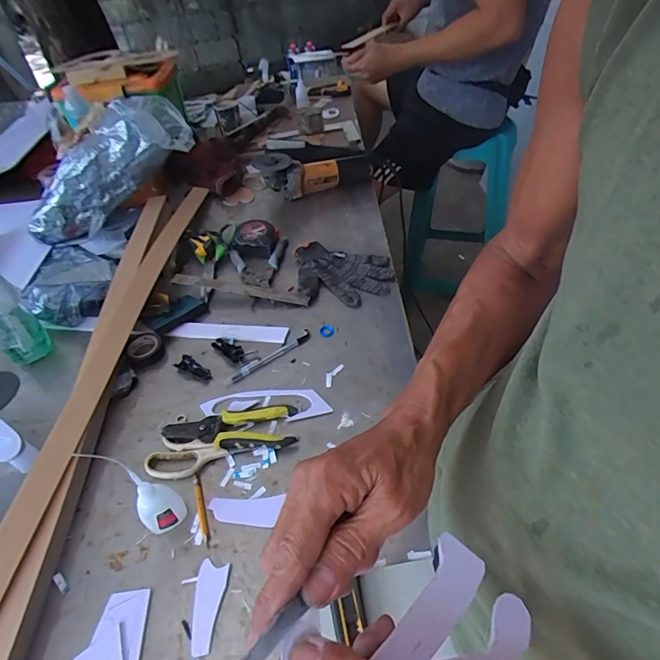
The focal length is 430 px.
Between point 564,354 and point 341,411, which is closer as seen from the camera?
point 564,354

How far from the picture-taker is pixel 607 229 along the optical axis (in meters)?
0.223

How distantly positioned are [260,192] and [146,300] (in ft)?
1.424

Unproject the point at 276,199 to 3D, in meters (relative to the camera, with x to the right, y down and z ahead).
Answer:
(-0.129, -0.317, 1.050)

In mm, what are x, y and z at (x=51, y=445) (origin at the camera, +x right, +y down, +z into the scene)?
(-354, 147, 552)

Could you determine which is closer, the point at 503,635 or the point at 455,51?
the point at 503,635

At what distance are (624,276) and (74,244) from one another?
1.017 m

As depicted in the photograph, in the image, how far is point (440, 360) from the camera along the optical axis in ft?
1.077

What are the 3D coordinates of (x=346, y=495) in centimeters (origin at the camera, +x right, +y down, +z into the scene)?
(0.9, 9.0, 23.8)

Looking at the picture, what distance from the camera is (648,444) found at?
211 millimetres

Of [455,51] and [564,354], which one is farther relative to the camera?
[455,51]

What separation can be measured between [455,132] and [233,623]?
1309mm

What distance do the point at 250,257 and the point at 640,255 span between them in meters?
0.721

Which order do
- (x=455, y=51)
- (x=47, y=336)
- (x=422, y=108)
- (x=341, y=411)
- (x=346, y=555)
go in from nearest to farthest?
(x=346, y=555), (x=341, y=411), (x=47, y=336), (x=455, y=51), (x=422, y=108)

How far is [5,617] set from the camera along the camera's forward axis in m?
0.434

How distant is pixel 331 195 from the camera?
1039 millimetres

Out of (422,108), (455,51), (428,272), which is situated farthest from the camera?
(428,272)

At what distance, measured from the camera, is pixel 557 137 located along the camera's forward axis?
29.5 centimetres

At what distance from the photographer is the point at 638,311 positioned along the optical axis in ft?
0.670

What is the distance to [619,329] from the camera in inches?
8.59

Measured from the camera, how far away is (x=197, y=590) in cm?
44.9

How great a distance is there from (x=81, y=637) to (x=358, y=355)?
0.457 metres

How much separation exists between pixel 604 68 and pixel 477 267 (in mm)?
205
